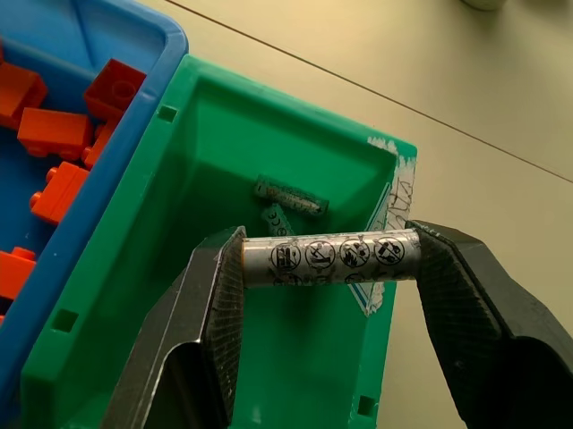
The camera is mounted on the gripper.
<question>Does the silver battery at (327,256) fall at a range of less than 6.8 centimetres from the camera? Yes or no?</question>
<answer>no</answer>
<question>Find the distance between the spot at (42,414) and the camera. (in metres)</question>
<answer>about 0.107 metres</answer>
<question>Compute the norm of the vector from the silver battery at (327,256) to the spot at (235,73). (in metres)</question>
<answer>about 0.100 metres</answer>
